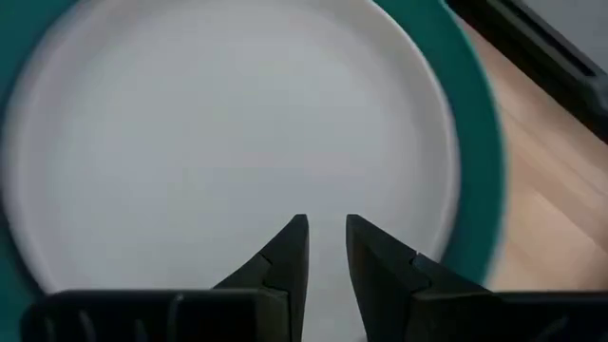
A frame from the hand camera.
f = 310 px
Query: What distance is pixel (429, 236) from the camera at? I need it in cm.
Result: 17.0
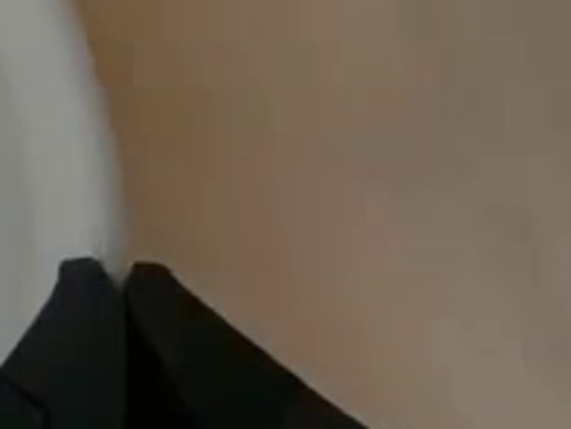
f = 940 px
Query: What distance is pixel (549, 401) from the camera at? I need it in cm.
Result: 20.9
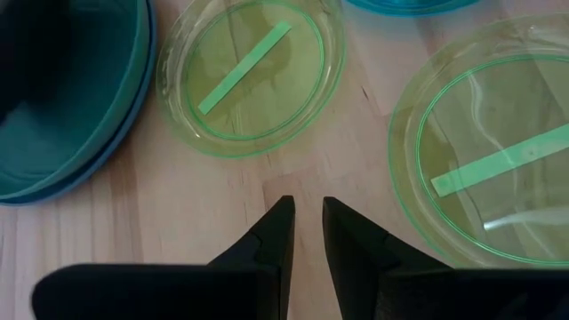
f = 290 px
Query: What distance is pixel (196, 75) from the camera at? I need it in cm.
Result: 24.4
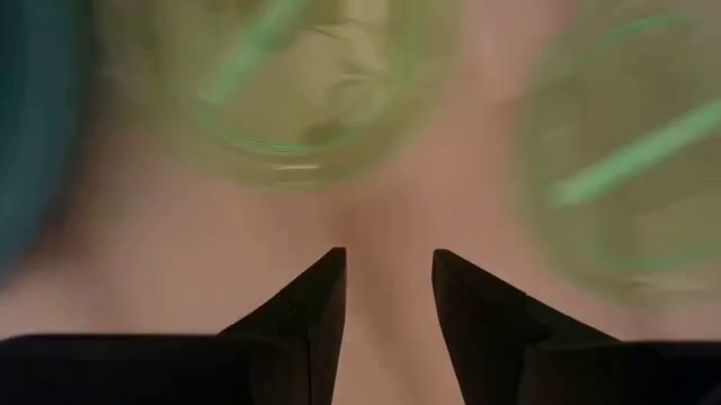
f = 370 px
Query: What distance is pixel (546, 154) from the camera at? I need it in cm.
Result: 16.9
